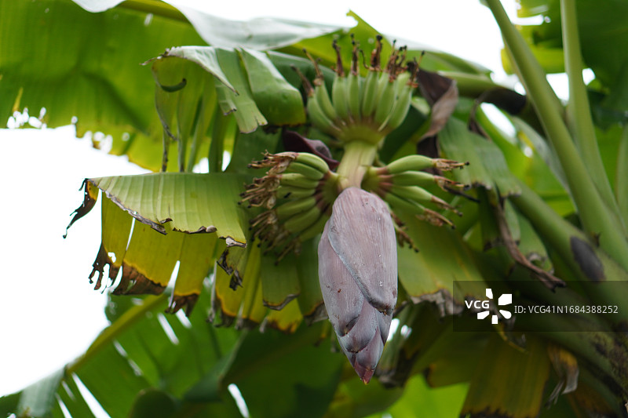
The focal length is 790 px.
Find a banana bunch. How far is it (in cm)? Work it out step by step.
Position in the image: (363, 96)
Edge pixels: (310, 121), (417, 72)
Size in pixels = √((417 - 310)² + (121 - 72)²) = 118 px
True size ≈ 18.7 cm
Distance from the camera = focal length × true size / size in pixels = 790 × 18.7 / 118 = 125.2 cm
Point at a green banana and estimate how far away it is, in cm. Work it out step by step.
Position in the image: (421, 164)
Edge pixels: (385, 168), (467, 162)
Size in pixels = √((467 - 385)² + (168 - 162)²) = 82 px
True size ≈ 12.2 cm
Distance from the camera = focal length × true size / size in pixels = 790 × 12.2 / 82 = 117.5 cm
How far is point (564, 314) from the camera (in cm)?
138.2
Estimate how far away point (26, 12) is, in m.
1.482
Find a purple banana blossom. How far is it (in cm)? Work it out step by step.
Position in the image: (359, 275)
Edge pixels: (355, 187), (364, 382)
Size in pixels = √((364 - 355)² + (382 - 187)²) = 195 px
True size ≈ 24.3 cm
Distance from the camera = focal length × true size / size in pixels = 790 × 24.3 / 195 = 98.4 cm
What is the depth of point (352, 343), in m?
0.957
